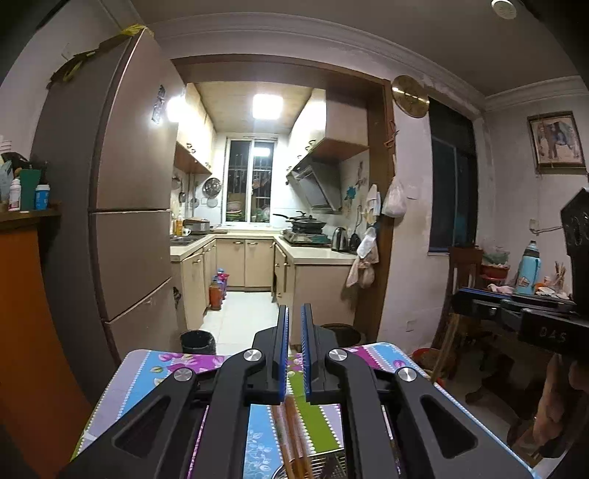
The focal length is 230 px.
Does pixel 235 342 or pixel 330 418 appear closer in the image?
pixel 330 418

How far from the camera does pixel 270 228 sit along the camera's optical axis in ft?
10.985

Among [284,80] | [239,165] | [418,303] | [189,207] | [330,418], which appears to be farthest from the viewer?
[239,165]

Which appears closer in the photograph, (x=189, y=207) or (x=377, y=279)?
(x=377, y=279)

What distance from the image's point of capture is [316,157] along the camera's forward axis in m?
2.047

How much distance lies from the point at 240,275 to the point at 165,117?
7.984ft

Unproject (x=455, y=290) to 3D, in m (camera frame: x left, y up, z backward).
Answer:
(-1.366, -0.330, -1.544)

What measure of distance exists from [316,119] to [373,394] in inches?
78.29

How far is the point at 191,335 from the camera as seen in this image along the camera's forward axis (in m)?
1.424

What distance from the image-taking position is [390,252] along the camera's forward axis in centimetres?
137.4

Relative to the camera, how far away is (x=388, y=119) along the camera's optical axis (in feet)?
4.066

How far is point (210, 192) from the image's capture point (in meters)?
3.135

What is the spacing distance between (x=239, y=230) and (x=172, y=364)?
2791 millimetres

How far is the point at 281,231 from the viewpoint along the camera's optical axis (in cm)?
321.7

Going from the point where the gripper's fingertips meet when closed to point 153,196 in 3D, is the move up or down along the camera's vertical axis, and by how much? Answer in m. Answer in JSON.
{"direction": "up", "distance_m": 0.269}

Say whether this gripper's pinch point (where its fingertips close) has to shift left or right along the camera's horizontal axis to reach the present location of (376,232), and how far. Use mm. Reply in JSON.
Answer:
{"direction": "right", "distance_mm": 555}

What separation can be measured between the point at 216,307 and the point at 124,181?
2071 mm

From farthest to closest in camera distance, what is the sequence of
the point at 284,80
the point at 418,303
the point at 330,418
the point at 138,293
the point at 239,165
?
the point at 239,165
the point at 418,303
the point at 284,80
the point at 138,293
the point at 330,418

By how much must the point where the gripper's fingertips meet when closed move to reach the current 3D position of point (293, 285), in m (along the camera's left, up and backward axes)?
(0.002, -0.216, -1.535)

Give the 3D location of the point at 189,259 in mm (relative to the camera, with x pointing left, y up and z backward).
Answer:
(805, -69, -1627)

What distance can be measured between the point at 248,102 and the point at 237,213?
1.719m

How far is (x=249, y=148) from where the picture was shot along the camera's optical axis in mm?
3238

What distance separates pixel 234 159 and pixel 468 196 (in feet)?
10.302

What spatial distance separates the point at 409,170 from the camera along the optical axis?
1.322 metres

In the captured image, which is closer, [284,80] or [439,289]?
[284,80]

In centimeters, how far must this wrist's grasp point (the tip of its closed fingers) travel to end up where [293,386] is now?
41.0

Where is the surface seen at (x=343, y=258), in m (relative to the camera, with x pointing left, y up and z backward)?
(-0.371, -0.052, -1.654)
